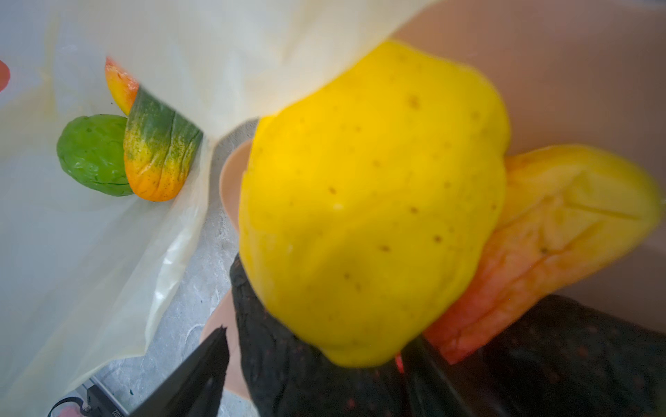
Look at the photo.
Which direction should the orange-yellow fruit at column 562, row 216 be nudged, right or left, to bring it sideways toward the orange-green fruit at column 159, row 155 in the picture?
Left
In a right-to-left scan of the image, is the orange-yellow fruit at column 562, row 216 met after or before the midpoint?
Before
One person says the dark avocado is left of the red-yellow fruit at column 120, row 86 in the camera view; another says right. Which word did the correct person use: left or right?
Right
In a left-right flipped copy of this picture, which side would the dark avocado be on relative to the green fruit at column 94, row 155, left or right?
Left
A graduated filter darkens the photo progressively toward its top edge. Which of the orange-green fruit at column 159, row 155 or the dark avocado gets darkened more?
The orange-green fruit
